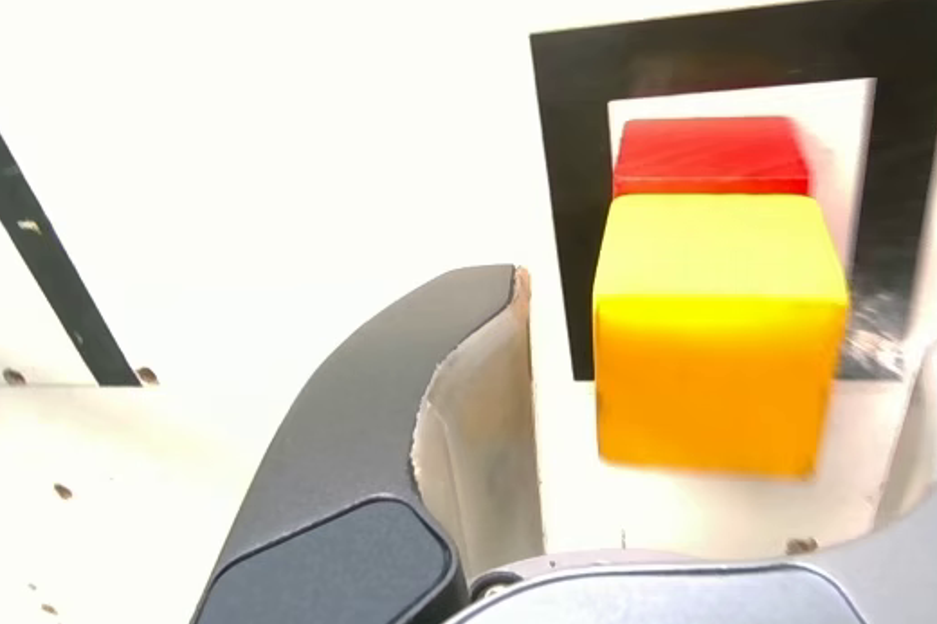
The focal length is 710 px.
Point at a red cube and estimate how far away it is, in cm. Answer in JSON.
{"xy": [669, 156], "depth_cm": 15.5}
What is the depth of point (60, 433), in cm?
29.6
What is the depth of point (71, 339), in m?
0.262
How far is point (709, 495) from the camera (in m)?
0.246
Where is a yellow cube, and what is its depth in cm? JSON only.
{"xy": [718, 293], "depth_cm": 11.3}
